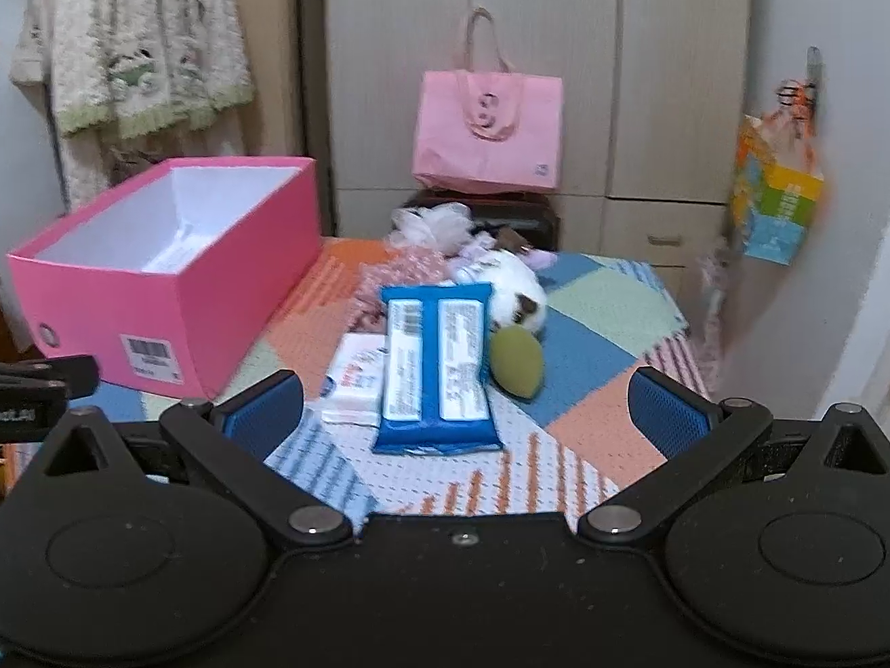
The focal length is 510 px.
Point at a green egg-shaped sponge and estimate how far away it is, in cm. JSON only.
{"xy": [516, 363], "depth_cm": 34.5}
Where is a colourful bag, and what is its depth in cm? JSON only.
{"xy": [777, 203], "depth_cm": 78.9}
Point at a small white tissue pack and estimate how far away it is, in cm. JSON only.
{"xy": [354, 380], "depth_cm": 33.0}
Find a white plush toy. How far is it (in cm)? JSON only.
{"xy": [516, 291], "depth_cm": 38.1}
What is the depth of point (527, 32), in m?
1.089
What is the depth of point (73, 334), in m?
0.309
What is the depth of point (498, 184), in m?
1.090
